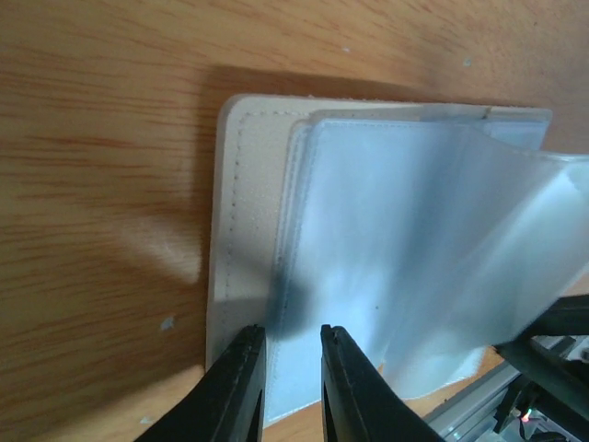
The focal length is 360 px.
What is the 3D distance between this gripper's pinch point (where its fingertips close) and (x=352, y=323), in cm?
2.8

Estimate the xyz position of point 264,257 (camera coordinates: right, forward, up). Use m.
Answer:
(-0.006, 0.084, -0.009)

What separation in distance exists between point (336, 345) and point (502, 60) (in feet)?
0.37

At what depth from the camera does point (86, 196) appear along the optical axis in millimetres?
62

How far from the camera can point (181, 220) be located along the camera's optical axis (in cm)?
7.4

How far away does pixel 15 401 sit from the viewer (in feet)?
0.23

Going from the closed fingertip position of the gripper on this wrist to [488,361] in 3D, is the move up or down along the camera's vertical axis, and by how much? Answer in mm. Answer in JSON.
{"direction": "down", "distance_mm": 80}

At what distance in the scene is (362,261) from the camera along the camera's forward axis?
0.10 m

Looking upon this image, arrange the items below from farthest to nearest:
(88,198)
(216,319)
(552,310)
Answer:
(552,310) > (216,319) > (88,198)

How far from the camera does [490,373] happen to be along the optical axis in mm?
334

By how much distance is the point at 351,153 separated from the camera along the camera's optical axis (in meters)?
0.08

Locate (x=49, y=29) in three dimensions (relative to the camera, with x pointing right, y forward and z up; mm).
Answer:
(-34, 50, 27)

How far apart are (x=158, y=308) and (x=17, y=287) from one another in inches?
1.05

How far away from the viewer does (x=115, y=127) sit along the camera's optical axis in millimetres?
60

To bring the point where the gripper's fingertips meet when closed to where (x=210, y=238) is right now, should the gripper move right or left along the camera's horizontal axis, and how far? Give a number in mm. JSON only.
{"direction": "left", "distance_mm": 19}

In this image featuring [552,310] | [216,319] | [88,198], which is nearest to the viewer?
[88,198]

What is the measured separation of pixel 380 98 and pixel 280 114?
0.118ft

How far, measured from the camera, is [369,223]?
0.10 meters

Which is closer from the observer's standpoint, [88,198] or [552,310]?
[88,198]

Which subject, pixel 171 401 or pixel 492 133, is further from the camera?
pixel 492 133

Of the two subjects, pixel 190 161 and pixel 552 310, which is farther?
pixel 552 310

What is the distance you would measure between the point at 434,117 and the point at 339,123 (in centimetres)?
3.9

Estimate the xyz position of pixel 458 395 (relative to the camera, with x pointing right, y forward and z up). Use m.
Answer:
(0.137, 0.292, -0.145)

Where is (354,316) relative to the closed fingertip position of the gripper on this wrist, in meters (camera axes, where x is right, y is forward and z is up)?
(0.019, 0.019, 0.003)

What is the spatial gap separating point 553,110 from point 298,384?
0.17 metres

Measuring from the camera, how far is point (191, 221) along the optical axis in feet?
0.25

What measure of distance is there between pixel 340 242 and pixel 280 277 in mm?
18
